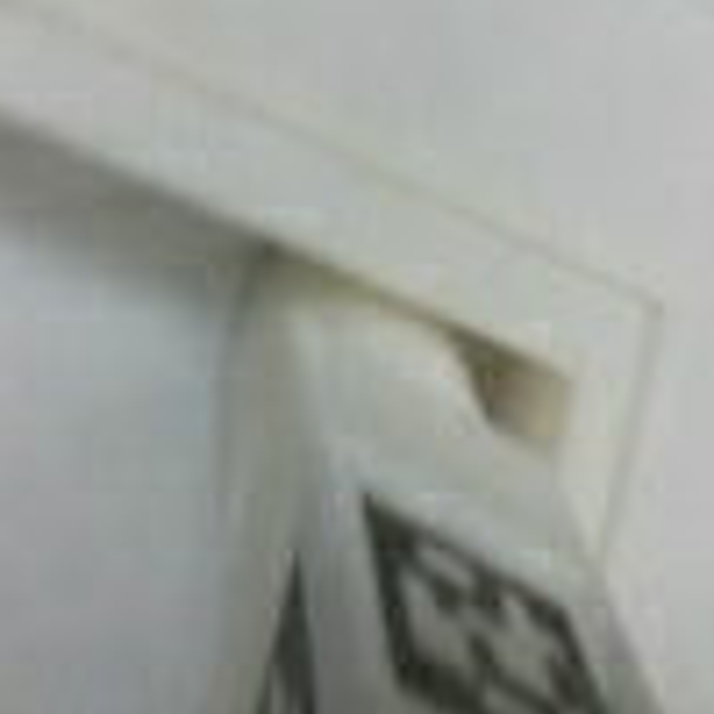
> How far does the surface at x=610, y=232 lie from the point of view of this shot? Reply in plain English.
The distance from the camera to the surface at x=610, y=232 is 12.2 centimetres.
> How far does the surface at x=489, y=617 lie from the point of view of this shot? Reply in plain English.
The distance from the camera to the surface at x=489, y=617 is 8.5 centimetres.
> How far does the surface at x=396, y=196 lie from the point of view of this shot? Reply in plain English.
The distance from the camera to the surface at x=396, y=196 is 11.9 centimetres.
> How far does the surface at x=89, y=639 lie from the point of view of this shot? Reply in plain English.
The distance from the camera to the surface at x=89, y=639 is 15.4 centimetres.
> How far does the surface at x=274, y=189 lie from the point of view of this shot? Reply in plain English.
The distance from the camera to the surface at x=274, y=189 is 11.8 centimetres.
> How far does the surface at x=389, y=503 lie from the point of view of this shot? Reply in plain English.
The distance from the camera to the surface at x=389, y=503 is 9.1 centimetres.
